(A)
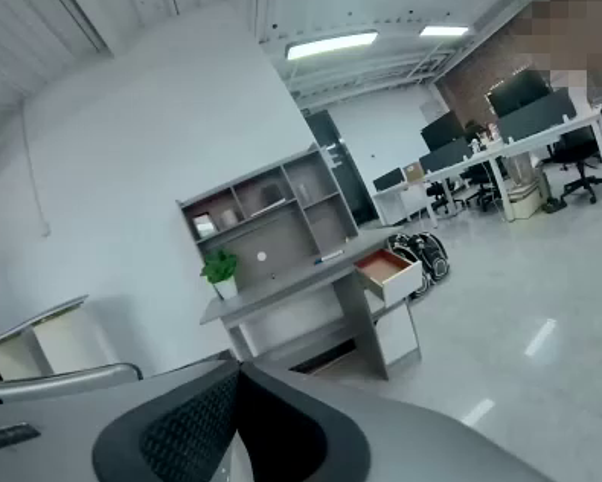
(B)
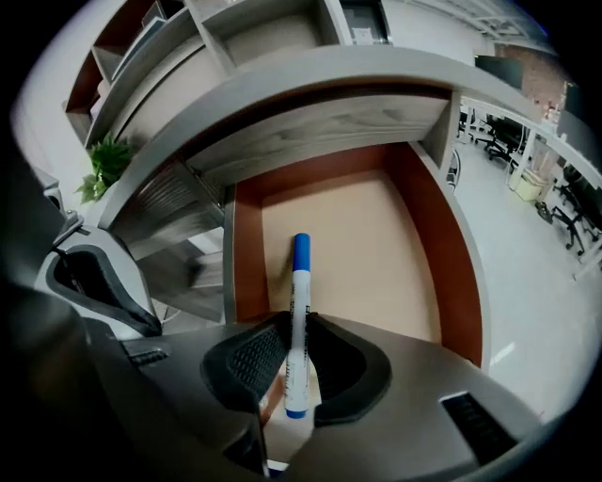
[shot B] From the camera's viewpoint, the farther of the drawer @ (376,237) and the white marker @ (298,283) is the drawer.
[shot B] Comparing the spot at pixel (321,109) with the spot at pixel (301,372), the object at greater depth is the spot at pixel (301,372).
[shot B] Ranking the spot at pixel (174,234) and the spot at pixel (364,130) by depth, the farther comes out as the spot at pixel (174,234).
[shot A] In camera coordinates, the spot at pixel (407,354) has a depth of 113.2 cm.
